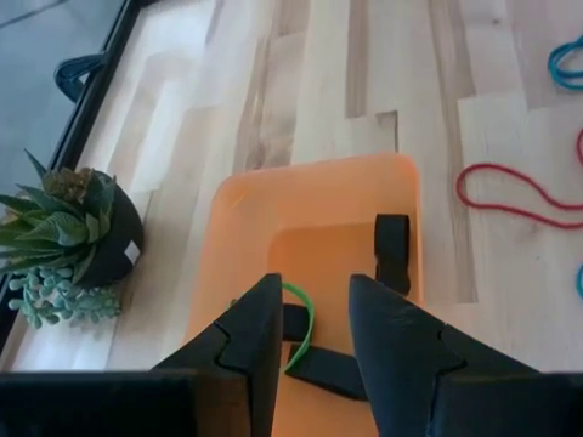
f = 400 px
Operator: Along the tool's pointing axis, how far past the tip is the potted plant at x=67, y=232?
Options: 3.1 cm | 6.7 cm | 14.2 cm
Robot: 14.2 cm
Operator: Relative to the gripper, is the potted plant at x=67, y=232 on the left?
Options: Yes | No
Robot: Yes
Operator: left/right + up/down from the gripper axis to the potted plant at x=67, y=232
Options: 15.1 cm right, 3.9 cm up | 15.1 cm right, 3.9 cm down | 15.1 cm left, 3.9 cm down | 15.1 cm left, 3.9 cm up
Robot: 15.1 cm left, 3.9 cm down
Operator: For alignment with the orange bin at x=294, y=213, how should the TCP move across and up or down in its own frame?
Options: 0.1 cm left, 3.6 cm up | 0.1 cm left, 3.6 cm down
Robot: 0.1 cm left, 3.6 cm down
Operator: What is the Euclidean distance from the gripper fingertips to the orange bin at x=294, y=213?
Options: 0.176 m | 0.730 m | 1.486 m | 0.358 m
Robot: 0.176 m
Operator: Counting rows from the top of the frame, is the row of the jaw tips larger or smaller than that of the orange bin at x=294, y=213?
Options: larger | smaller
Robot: larger
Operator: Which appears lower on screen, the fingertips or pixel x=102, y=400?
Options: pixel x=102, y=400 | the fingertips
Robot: pixel x=102, y=400
